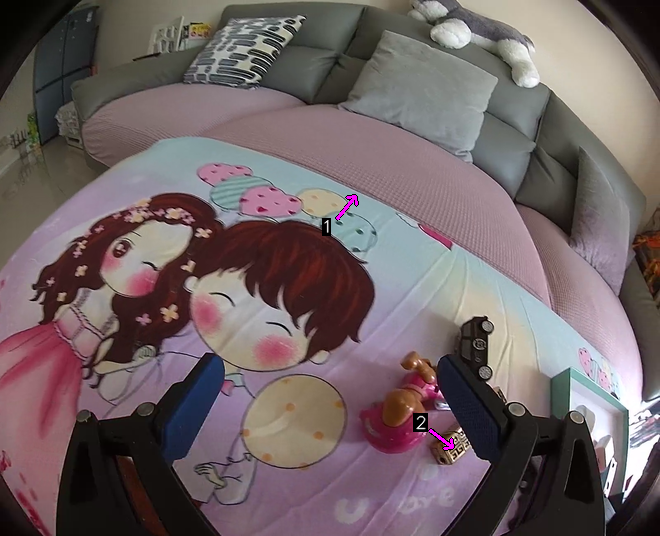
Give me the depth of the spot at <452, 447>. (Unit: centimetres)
Roughly 13.4 cm from the viewpoint.
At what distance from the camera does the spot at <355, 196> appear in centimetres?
Looks like 30.3 cm.
